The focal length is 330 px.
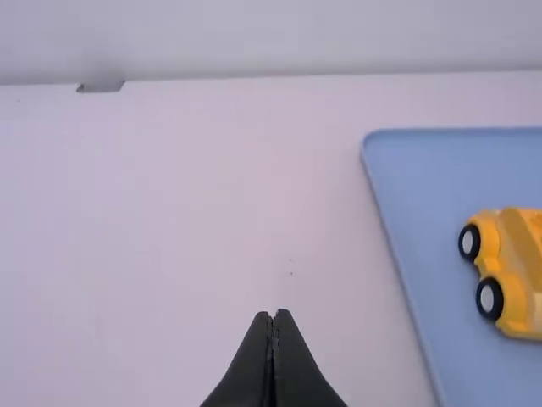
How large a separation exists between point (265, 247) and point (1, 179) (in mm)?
293

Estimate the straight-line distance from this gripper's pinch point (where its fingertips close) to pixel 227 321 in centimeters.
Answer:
14.9

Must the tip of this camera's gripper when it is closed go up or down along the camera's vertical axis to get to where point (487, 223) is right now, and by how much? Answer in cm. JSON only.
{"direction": "up", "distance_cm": 2.3}

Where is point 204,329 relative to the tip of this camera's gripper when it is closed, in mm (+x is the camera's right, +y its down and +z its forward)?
(-48, 50, 135)

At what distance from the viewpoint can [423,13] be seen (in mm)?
461

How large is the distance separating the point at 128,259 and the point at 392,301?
0.688ft

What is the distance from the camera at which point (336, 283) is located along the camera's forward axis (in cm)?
25.2

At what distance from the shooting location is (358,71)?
51.8 centimetres

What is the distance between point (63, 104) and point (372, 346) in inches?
19.00

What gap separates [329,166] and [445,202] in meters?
0.116

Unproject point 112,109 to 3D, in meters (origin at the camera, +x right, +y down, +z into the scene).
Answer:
(-0.214, -0.130, 0.441)

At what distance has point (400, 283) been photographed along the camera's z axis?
251mm

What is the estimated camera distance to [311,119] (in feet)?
1.351

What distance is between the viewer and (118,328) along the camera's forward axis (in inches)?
9.09

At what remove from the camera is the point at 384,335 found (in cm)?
22.4

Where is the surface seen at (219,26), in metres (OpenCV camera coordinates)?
(-0.074, -0.256, 0.468)

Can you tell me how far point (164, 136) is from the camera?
0.392 m

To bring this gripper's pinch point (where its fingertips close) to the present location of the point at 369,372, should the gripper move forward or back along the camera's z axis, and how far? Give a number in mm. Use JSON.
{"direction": "forward", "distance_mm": 113}

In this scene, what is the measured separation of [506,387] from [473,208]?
0.504ft

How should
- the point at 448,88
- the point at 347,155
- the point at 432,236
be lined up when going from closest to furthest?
the point at 432,236 → the point at 347,155 → the point at 448,88

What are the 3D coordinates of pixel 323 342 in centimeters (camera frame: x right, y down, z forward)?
(3.5, 9.0, 22.2)

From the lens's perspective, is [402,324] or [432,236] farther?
[432,236]

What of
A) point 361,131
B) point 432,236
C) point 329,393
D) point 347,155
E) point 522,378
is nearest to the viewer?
point 329,393

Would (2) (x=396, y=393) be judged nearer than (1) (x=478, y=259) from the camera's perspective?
Yes

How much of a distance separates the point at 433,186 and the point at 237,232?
19.2 cm

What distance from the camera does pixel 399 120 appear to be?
1.330 ft

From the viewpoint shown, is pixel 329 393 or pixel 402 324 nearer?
pixel 329 393
